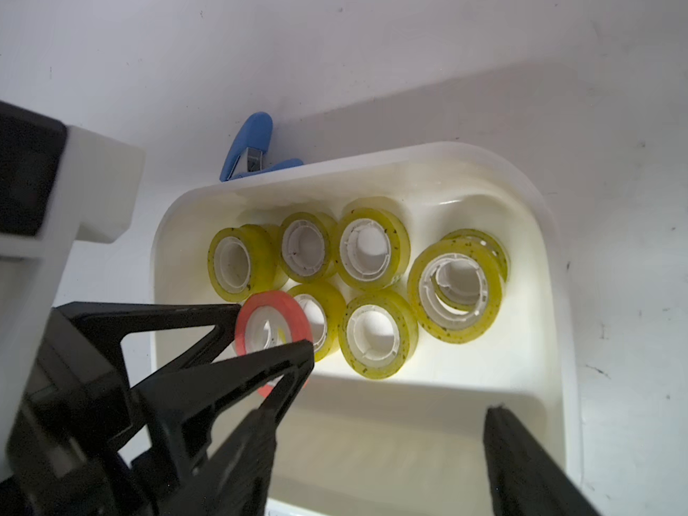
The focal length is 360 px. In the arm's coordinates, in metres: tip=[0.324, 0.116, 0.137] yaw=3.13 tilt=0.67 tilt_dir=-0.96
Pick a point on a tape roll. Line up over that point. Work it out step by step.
Tape roll: at (380, 322)
Where the gripper would land: (456, 343)
Offset right in the picture ≈ -0.057 m
Offset up in the picture ≈ -0.001 m
Picture right, in the arm's axes = (cos(yaw), sin(yaw)) = (cos(3.13), sin(3.13)) = (-1.000, 0.012)
Picture up, in the arm's axes = (-sin(yaw), cos(yaw)) = (-0.012, -1.000)
Move = offset right × picture right + offset up × picture up = -0.057 × (-1.000, 0.012) + (-0.001) × (-0.012, -1.000) = (0.057, 0.000) m
New position = tip + move = (0.324, 0.116) + (0.057, 0.000) = (0.381, 0.116) m
Length of the move = √(0.057² + 0.000²) = 0.057 m
Lined up to begin with (within 0.02 m)? 0.057 ≥ 0.02, so no
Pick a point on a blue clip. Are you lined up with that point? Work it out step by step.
Blue clip: at (250, 146)
Where the gripper would land: (456, 343)
Offset right in the picture ≈ -0.156 m
Offset up in the picture ≈ 0.116 m
Picture right, in the arm's axes = (cos(yaw), sin(yaw)) = (cos(3.13), sin(3.13)) = (-1.000, 0.012)
Picture up, in the arm's axes = (-sin(yaw), cos(yaw)) = (-0.012, -1.000)
Move = offset right × picture right + offset up × picture up = -0.156 × (-1.000, 0.012) + 0.116 × (-0.012, -1.000) = (0.155, -0.118) m
New position = tip + move = (0.324, 0.116) + (0.155, -0.118) = (0.479, -0.002) m
Length of the move = √(0.155² + (-0.118)²) = 0.195 m
Lined up (within 0.02 m)? 0.195 ≥ 0.02, so no
